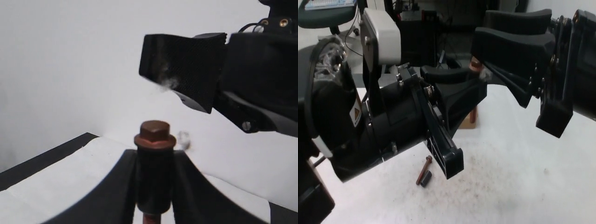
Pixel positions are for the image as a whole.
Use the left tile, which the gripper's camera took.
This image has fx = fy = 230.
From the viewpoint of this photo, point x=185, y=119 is 686 mm away.
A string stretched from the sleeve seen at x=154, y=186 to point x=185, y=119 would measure 589 mm.
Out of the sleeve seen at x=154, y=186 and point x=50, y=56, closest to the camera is the sleeve seen at x=154, y=186.
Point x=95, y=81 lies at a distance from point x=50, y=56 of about 205 mm.
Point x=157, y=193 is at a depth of 108 mm.
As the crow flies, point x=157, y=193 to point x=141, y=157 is 19 mm.
